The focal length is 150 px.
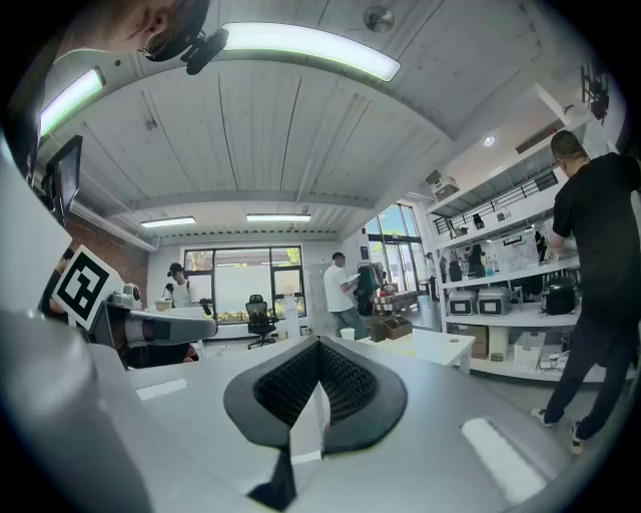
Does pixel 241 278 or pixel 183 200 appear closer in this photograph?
pixel 183 200

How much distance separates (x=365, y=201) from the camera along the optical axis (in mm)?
2927

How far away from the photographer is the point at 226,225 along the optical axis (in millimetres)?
3269

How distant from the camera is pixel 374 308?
12.068 ft

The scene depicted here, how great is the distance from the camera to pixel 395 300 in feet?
10.578

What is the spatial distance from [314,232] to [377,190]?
219.7cm

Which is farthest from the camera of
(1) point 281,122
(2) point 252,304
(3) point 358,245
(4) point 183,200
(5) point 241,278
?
(3) point 358,245

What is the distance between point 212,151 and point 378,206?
2.877 m

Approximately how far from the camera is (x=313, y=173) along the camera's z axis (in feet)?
6.812

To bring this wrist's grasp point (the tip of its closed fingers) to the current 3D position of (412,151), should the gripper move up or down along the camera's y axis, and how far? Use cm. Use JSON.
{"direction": "up", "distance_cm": 159.0}

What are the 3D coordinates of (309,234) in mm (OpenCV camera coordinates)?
(-308, -733, 4328)

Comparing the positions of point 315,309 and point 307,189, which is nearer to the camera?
point 307,189

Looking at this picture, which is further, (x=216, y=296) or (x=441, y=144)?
(x=216, y=296)

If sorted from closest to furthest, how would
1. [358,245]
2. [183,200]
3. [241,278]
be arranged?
[183,200]
[241,278]
[358,245]

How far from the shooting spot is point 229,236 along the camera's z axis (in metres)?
3.658

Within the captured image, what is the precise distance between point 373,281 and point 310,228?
2.248 metres

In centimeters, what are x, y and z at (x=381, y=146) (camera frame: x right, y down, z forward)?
(79.1, -148.7, 163.1)

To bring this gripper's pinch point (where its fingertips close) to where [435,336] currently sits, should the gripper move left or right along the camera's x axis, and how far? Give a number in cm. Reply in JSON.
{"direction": "right", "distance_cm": 70.1}

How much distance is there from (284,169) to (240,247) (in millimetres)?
2871

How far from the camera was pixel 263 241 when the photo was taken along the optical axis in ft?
12.977

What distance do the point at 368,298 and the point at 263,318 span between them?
2.720 m

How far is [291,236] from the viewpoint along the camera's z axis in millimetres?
4162

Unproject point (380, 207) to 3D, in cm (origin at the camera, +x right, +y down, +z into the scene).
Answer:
(118.9, -104.8, 282.0)

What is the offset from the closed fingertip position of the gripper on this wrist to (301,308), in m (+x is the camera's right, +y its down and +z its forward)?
(-0.526, 1.317, 4.092)

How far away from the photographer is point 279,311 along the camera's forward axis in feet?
13.093

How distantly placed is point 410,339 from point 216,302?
437.3 cm

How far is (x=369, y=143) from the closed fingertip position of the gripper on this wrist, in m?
2.215
